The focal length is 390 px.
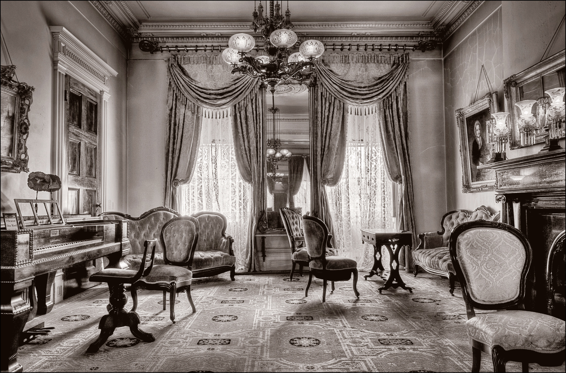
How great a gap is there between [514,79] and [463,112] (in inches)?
54.7

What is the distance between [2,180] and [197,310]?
2.11 meters

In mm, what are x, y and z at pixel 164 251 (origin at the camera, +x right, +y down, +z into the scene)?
(-1225, 666, 3988)

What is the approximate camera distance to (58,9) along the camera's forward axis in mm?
4430

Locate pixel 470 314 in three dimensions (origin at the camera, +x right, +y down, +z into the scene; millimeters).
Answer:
(1146, 783, 2369)

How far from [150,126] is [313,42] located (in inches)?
135

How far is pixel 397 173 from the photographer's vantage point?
6332 mm

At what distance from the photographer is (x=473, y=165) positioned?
18.0ft

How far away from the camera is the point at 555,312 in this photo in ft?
8.71

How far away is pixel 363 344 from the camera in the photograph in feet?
9.48

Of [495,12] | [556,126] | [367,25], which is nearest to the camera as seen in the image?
[556,126]

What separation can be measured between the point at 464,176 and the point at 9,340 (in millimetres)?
5550

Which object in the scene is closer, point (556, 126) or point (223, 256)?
point (556, 126)

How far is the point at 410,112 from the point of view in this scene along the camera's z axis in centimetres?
644

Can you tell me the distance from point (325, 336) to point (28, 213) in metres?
2.96

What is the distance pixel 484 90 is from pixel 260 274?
13.6ft

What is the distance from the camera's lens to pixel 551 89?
11.0 feet

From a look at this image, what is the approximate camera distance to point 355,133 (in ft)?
21.1

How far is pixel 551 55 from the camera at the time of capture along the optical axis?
3643 mm

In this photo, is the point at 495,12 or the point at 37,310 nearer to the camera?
the point at 37,310

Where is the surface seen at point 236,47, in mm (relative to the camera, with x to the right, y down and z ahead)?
(-475, -1431, 3980)

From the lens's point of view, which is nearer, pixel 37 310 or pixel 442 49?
pixel 37 310

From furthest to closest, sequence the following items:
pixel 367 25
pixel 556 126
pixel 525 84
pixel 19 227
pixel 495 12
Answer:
pixel 367 25
pixel 495 12
pixel 525 84
pixel 556 126
pixel 19 227
